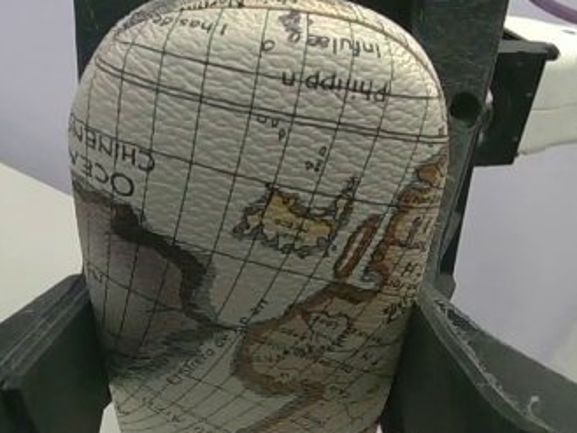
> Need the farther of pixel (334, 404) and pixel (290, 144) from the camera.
pixel (334, 404)
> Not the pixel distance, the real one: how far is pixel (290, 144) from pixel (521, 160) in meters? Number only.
0.738
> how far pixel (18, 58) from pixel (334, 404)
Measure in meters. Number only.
0.782
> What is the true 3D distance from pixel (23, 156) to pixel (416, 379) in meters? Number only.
0.824
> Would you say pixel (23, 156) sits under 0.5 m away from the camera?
No.
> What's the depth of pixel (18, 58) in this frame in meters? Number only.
0.808
